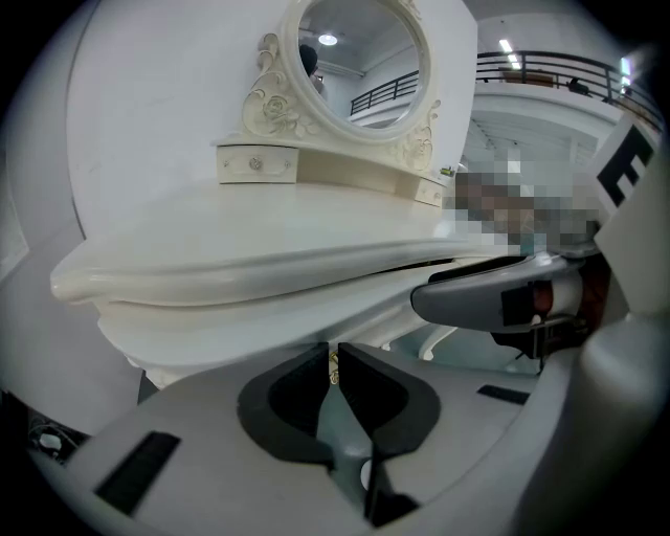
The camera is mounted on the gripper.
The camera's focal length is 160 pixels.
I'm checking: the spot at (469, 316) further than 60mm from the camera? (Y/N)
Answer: Y
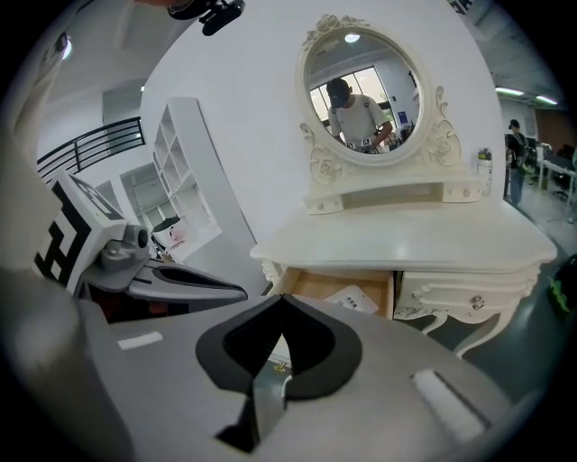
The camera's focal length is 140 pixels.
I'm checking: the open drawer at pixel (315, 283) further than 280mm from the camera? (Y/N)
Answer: Y
